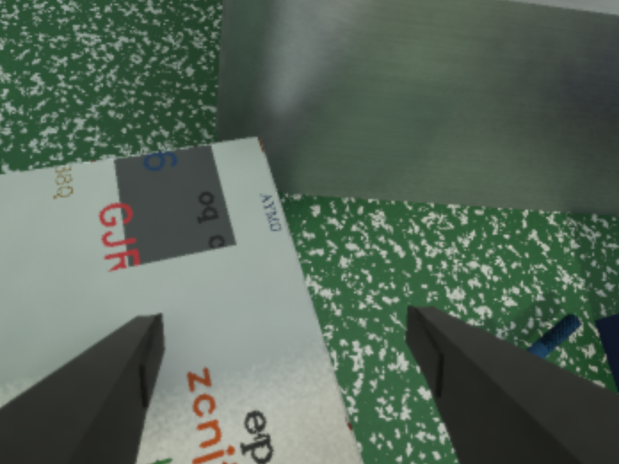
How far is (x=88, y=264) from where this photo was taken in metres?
0.088

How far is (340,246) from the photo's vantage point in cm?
13.5

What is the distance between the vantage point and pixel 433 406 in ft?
0.412

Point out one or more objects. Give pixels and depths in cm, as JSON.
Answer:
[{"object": "box", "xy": [38, 292], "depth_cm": 8.4}, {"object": "bin", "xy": [529, 54], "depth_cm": 8.9}]

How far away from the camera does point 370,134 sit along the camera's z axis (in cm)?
11.1

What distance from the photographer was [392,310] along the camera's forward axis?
0.434ft

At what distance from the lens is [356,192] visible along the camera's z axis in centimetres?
13.9

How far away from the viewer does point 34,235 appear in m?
0.087

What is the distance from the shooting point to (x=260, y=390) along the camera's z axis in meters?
0.088
